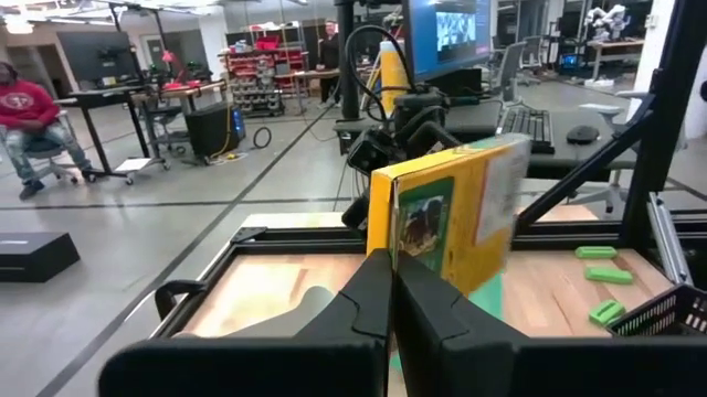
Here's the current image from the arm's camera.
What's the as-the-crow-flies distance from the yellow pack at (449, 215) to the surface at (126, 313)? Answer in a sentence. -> Going straight from the yellow pack at (449, 215) to the surface at (126, 313) covers 2.10 m.
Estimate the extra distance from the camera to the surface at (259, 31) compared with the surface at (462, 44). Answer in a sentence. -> How much farther the surface at (259, 31) is than the surface at (462, 44) from the camera: 3.62 m.
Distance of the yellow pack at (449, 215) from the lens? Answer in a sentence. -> Seen from the camera, the yellow pack at (449, 215) lies at a depth of 0.13 m.
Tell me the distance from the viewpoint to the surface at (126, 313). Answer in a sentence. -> Seen from the camera, the surface at (126, 313) lies at a depth of 1.77 m.
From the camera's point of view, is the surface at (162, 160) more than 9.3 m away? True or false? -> false
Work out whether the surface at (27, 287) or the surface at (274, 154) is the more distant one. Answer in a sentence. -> Measured from the camera, the farther of the surface at (27, 287) and the surface at (274, 154) is the surface at (274, 154).
